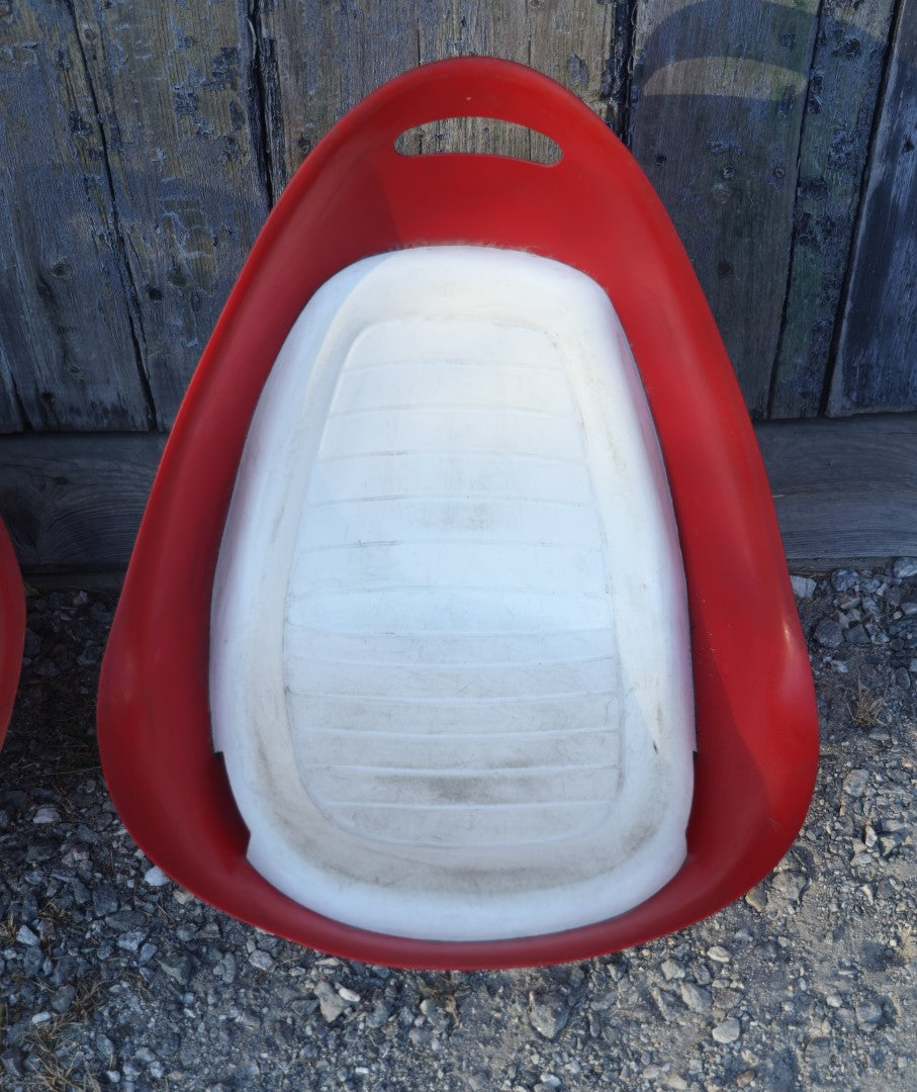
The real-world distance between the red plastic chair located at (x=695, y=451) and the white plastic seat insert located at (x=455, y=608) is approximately 199 mm.
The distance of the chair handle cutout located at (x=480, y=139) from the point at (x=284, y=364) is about 235 mm.
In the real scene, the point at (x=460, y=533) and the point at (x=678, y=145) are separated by 338 mm, point to point.
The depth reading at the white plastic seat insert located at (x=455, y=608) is 1020 mm.
